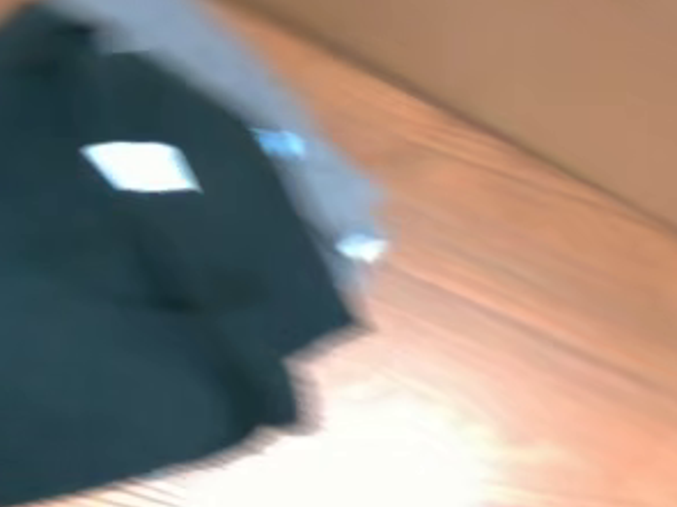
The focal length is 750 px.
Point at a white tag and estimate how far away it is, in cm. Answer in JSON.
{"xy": [143, 168], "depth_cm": 34.8}
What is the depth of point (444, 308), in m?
0.593
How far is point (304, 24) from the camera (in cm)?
61.6
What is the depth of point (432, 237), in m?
0.610
